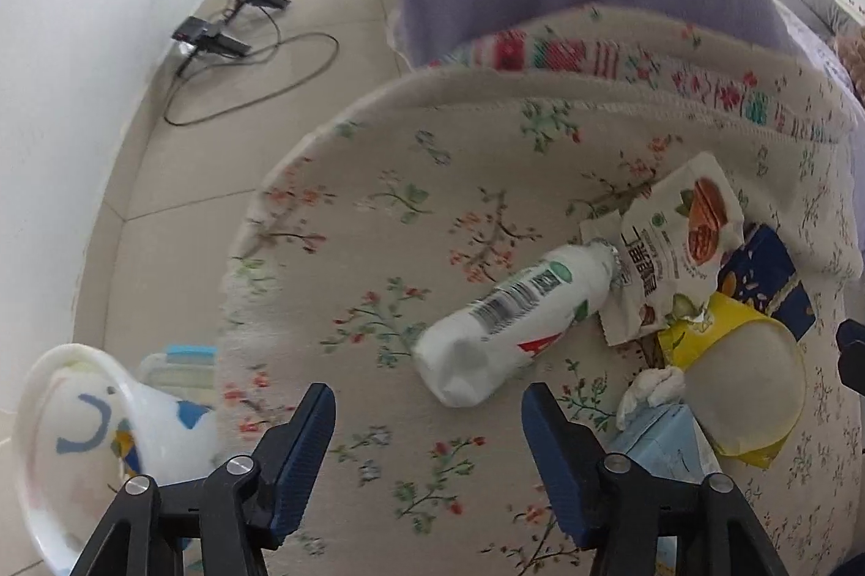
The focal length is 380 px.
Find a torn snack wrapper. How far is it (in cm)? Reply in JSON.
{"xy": [675, 249], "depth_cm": 16.8}
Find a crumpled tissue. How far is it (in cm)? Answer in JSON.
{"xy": [650, 393], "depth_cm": 16.5}
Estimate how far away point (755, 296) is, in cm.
17.0
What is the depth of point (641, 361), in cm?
19.3
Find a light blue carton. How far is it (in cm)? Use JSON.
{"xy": [662, 445], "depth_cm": 13.7}
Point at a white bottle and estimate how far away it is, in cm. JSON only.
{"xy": [516, 323], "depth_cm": 15.7}
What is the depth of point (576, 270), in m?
0.169
